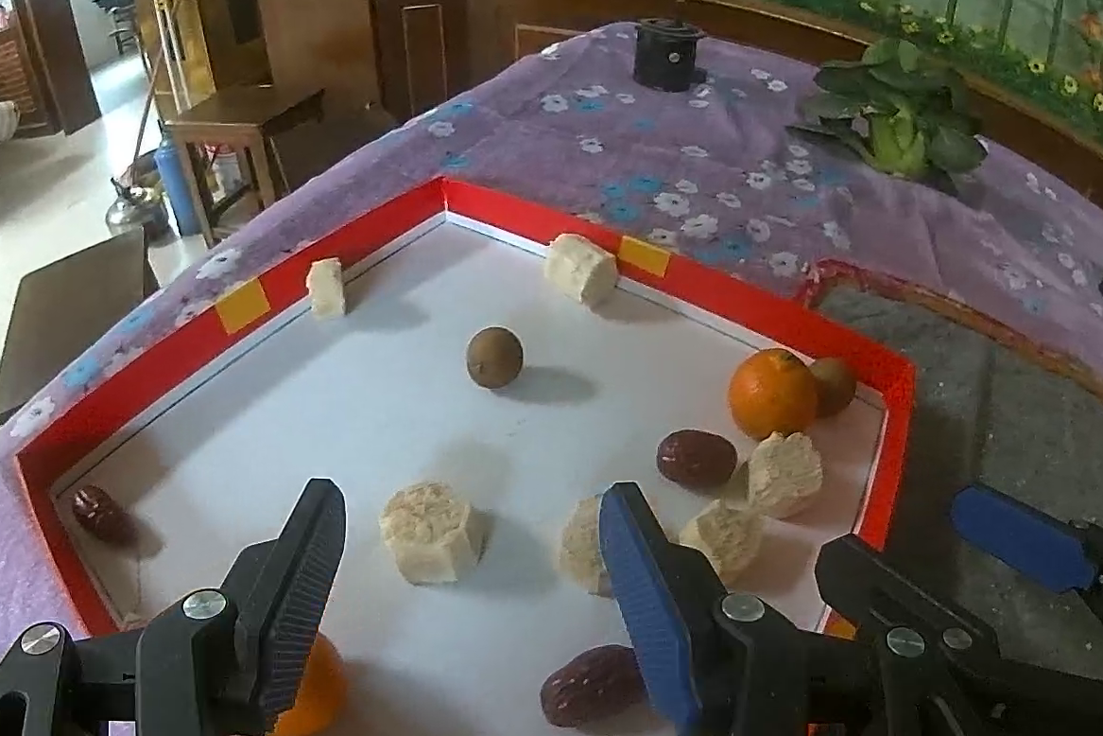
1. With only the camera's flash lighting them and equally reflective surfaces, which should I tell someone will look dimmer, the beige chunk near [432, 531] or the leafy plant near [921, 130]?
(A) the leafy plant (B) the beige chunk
(A) the leafy plant
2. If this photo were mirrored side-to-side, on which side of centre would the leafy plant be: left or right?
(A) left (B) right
(A) left
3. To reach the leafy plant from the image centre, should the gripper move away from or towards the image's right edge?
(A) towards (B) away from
(A) towards
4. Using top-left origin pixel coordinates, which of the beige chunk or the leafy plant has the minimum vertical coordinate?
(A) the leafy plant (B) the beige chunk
(A) the leafy plant
